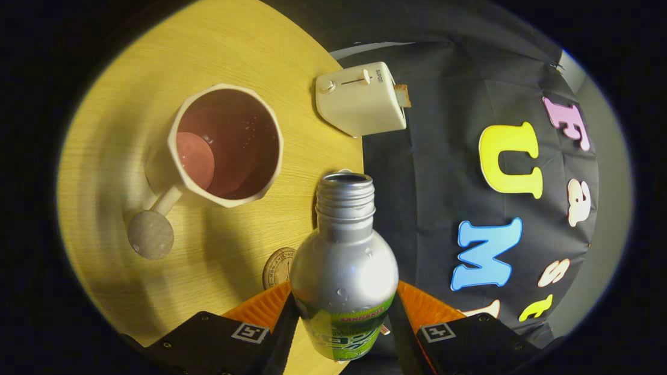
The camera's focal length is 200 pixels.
From where the camera stands, is point x=321, y=283 or the round coaster at x=277, y=267 closer? Use a full sentence. In this photo, of point x=321, y=283 and the round coaster at x=277, y=267, the one closer to the camera is point x=321, y=283.
The cream toaster at x=361, y=99 — depth? Use a full sentence. Measured from the camera, the cream toaster at x=361, y=99 is 32.5 cm away.
Depth of the bottle at x=344, y=268 from the viewer? Use a full sentence. In this image, the depth of the bottle at x=344, y=268 is roughly 8.4 cm.
The bottle at x=344, y=268 to the cup at x=226, y=145, how far? Use a full sentence. The distance of the bottle at x=344, y=268 from the cup at x=226, y=145 is about 14.9 cm.
What is the distance between the camera and the cup at x=226, y=145? Use a full sentence. The estimated depth of the cup at x=226, y=145 from the camera is 15.3 cm.
